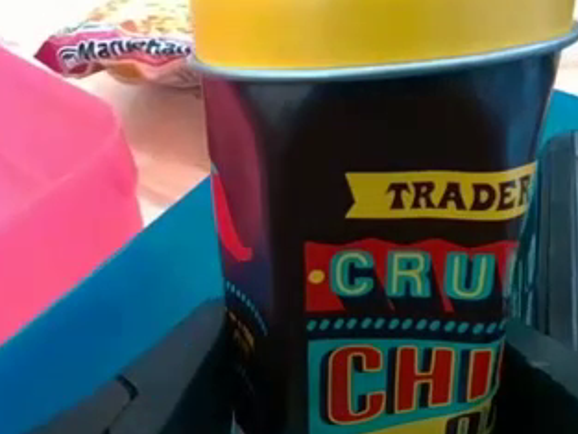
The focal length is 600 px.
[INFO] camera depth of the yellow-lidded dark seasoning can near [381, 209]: 68 mm.
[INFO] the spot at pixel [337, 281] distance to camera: 72 mm.
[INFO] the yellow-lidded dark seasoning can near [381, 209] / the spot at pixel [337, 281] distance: 10 mm.
